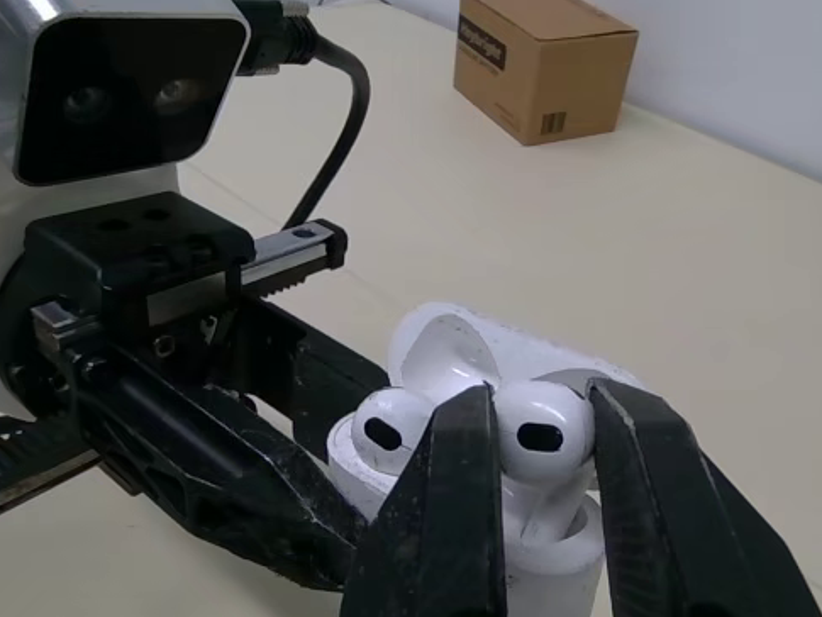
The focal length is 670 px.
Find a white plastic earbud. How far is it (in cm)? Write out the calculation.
Position in the image: (390, 421)
Edge pixels: (367, 464), (406, 390)
Apparent size = √((406 - 367)² + (464 - 390)²) = 84 px
Real size ≈ 1.4 cm
Distance = focal length × real size / apparent size = 670 × 1.4 / 84 = 11.2 cm
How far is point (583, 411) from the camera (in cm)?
9.5
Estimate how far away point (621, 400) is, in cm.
8.9
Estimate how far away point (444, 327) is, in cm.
12.2
